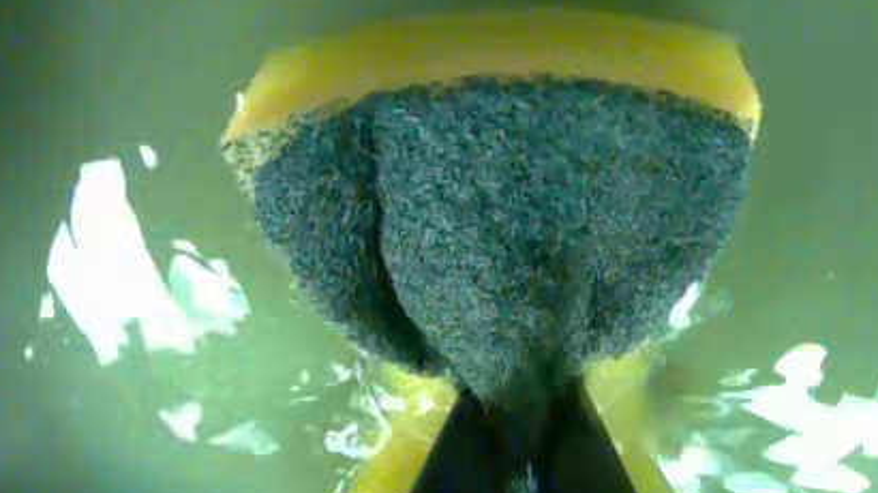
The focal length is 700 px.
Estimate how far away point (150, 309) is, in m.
0.101
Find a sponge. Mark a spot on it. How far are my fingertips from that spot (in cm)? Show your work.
Where the fingertips would meet: at (523, 401), depth ≈ 9.5 cm
Sponge: at (489, 157), depth ≈ 7.0 cm
Ahead = object depth − fingertip depth = 7.0 − 9.5 = -2.5 cm
Right of the fingertips ≈ -0.3 cm
Down from the fingertips ≈ -3.4 cm
Distance = √(ahead² + right² + down²) = √((-2.5)² + (-0.3)² + (-3.4)²) = 4.2 cm
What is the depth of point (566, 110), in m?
0.069
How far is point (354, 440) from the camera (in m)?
0.106
